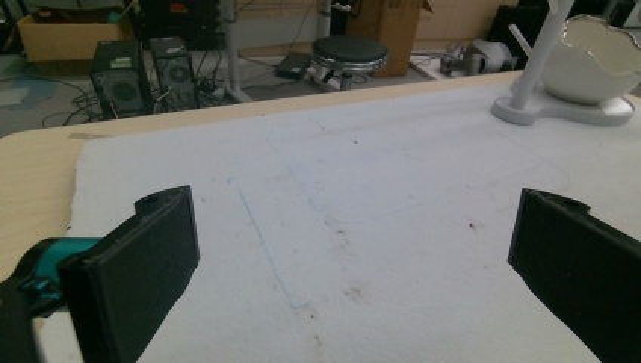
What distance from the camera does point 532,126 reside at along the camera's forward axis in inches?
17.68

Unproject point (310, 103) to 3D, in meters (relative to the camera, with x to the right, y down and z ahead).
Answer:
(-0.015, -0.113, 0.476)

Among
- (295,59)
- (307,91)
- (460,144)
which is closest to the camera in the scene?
(460,144)

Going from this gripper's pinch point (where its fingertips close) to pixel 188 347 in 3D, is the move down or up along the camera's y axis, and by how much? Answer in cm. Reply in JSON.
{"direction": "down", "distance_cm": 8.7}

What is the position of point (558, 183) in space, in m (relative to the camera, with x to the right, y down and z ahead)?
(0.252, 0.002, 0.345)

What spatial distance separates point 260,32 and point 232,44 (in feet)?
1.22

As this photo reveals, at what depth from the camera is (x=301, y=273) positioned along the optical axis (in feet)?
0.76

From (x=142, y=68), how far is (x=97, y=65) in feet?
0.63

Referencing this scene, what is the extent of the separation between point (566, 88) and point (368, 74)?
204.3 cm

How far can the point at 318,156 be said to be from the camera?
0.35m

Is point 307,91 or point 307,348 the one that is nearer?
point 307,348

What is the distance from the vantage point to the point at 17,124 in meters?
1.56

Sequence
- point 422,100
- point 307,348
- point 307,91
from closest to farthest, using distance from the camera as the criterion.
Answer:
point 307,348 < point 422,100 < point 307,91

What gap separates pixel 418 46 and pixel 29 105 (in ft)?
8.93

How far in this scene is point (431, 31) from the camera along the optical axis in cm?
276.4

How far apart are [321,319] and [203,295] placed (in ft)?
0.26

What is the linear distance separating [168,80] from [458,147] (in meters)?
1.49

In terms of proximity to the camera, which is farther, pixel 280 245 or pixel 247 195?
pixel 247 195

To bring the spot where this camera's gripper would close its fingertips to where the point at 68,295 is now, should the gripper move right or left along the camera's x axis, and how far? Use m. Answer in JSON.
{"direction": "left", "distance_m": 0.051}

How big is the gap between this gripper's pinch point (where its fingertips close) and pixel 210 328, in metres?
0.14

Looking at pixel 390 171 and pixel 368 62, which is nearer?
pixel 390 171

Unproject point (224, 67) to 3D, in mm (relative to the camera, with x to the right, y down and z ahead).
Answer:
(-659, -784, 2244)

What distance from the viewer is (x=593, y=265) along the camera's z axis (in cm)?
6.8

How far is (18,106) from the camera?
169.2cm

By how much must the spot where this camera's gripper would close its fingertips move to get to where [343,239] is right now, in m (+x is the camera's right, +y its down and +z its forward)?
(0.009, 0.039, 0.147)

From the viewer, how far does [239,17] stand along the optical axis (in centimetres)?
198.1

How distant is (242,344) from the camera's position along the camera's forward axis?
0.19 meters
